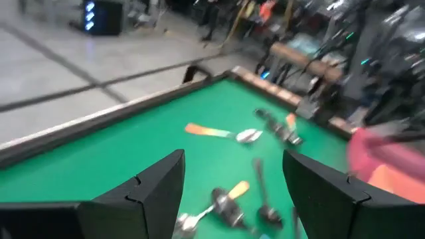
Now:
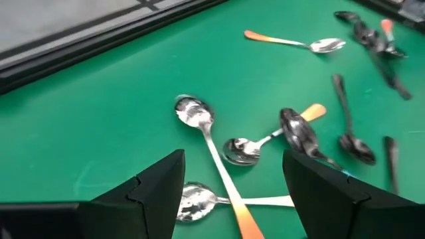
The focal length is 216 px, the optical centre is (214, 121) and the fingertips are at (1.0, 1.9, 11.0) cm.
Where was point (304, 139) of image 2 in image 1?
[230, 213]
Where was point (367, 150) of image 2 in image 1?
[279, 217]
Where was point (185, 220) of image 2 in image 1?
out of view
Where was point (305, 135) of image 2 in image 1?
[231, 209]
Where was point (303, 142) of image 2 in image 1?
[229, 215]
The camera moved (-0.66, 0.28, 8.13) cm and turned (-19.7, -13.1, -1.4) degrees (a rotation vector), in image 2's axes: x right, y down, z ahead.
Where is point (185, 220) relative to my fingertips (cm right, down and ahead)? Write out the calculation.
In image 1: out of view, so can't triangulate
Depth by eye ≈ 17.8 cm
Right of the camera = (x - centre x) · depth / focal length = (185 - 214) · 17.8 / 216 = -2.4 cm
Down from the camera = (y - centre y) · depth / focal length = (220 - 121) · 17.8 / 216 = 8.2 cm
From the fingertips = (right, down, depth) - fingertips = (-2.4, 8.2, 17.8) - (1.0, 1.9, 11.0) = (-3.4, 6.3, 6.8) cm
Between the fingers? no
